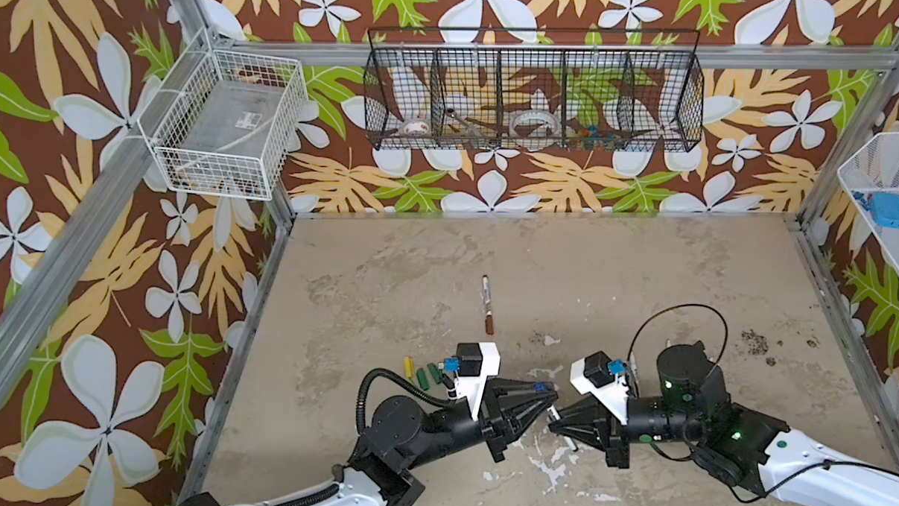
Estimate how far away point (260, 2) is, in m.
0.890
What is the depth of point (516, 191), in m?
1.229
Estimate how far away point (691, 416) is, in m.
0.617
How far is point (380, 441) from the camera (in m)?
0.592
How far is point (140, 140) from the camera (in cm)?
74.0
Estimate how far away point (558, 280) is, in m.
1.111
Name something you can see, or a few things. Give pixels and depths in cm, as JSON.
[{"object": "white wire basket", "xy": [226, 125], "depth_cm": 86.9}, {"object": "black wire basket", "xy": [501, 88], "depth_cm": 98.3}, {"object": "blue object in basket", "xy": [890, 209], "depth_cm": 87.3}]
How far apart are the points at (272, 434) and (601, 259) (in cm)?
70.2
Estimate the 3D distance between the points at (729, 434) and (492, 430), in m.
0.268
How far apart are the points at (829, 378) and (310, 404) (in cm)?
92.1
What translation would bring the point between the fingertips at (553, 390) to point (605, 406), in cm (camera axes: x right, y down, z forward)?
6.0, 0.9, -4.7
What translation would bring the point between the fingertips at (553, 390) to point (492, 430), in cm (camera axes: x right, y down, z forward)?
-7.4, 3.3, -6.4
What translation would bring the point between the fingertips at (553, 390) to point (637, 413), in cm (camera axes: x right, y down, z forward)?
10.2, 2.3, -3.0
